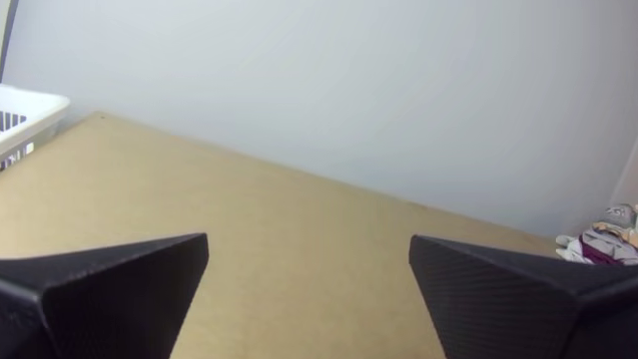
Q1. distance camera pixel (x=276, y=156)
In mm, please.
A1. Close to 677mm.

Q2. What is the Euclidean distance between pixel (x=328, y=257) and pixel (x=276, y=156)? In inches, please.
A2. Around 13.4in.

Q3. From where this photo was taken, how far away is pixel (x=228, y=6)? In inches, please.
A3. Close to 22.0in.

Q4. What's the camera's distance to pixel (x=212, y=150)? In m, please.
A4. It's about 0.527m away.

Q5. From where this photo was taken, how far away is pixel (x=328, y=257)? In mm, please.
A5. Close to 377mm.

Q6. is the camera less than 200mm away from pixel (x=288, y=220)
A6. No

